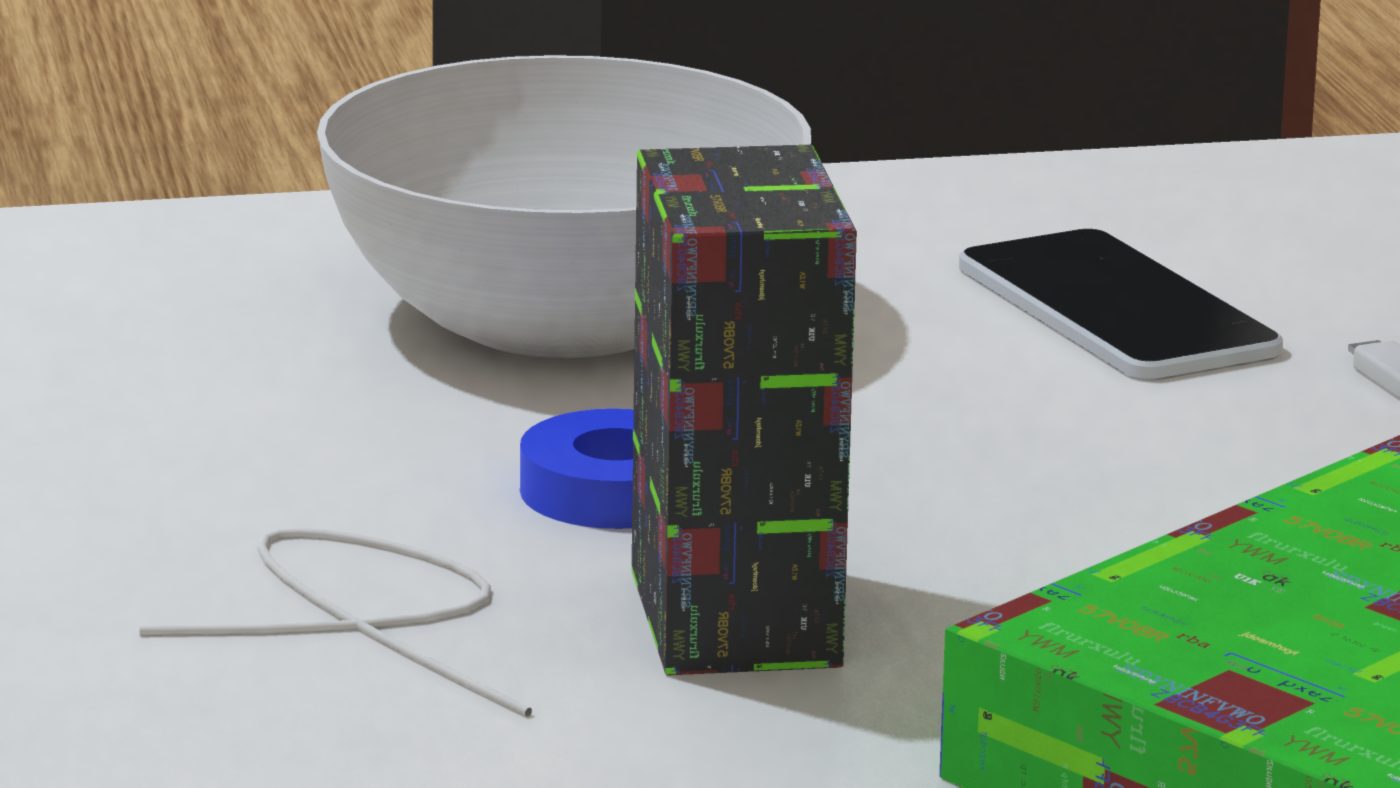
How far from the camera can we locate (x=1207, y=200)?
7.051 ft

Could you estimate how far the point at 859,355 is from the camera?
1966 millimetres

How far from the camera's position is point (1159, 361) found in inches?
76.53

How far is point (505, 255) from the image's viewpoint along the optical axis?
6.198 feet

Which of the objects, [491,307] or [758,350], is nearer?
[758,350]

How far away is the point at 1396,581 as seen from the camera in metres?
1.629

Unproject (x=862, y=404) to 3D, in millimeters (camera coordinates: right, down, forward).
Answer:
(63, 4, 1917)

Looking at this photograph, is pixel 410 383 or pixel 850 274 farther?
pixel 410 383

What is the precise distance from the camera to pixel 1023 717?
1.574 m

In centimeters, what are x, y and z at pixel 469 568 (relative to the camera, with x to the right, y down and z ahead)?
(-8.2, 6.2, 175.4)

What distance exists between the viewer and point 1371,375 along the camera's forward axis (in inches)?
76.65

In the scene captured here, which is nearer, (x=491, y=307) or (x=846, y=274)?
(x=846, y=274)

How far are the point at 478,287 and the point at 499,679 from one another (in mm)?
270

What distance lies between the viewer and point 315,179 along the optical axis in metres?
4.289

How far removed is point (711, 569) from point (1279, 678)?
8.40 inches

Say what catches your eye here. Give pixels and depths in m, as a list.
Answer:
- phone [1120,304]: 2.002 m
- bowl [525,162]: 2.058 m

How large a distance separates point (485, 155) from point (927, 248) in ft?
0.633

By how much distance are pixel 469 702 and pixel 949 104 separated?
54.47 inches
